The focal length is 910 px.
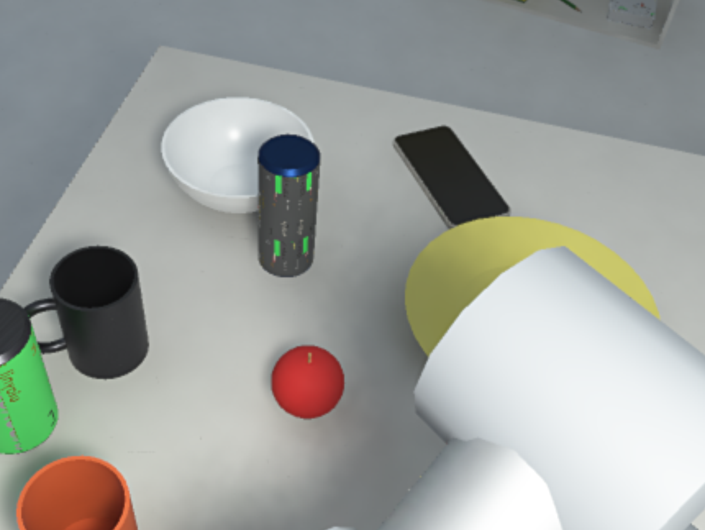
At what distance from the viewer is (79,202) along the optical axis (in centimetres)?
89.5

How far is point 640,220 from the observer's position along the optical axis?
940mm

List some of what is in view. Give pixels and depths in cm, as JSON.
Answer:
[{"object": "mug", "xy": [77, 520], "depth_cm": 66.4}, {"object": "phone", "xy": [450, 176], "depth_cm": 95.1}]

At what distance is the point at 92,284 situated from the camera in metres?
0.763

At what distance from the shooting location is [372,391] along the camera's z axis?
2.532 feet

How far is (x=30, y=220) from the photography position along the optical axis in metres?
1.869

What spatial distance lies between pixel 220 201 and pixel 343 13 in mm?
1734

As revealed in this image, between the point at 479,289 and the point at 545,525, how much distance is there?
1.648 ft

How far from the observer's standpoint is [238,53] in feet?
7.586

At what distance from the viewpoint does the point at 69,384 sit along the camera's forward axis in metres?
0.751

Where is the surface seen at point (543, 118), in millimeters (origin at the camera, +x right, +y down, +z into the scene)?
(459, -350, 2226)

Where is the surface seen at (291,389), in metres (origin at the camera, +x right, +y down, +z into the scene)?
(-0.049, 0.098, 0.711)

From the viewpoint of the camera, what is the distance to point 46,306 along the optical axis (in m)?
0.706

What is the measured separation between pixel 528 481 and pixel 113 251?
0.467m
